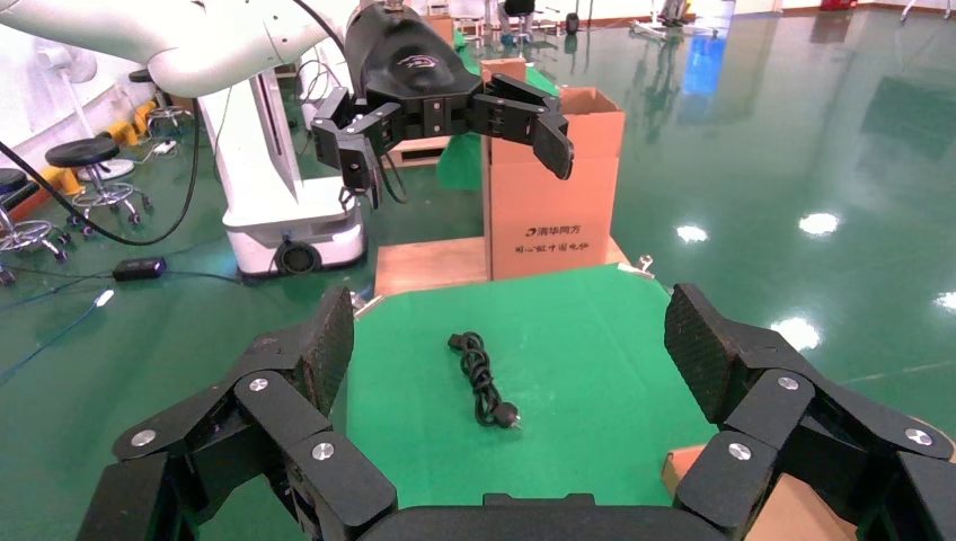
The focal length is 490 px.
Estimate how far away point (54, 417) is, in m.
1.520
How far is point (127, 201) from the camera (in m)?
2.804
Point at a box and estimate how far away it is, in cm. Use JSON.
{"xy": [549, 213], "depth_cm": 155.0}
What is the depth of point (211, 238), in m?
2.447
